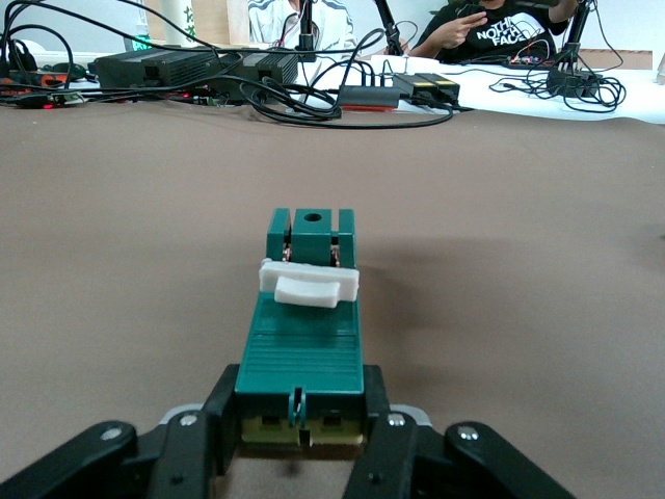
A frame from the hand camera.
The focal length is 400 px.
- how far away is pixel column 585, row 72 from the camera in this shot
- 74.6 cm
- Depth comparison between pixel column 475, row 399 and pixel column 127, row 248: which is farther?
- pixel column 127, row 248
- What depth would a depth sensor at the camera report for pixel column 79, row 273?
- 23.3 cm
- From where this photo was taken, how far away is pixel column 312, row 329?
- 15.4 cm
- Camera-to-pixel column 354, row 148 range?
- 44.1 cm
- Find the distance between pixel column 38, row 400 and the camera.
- 16.0 cm
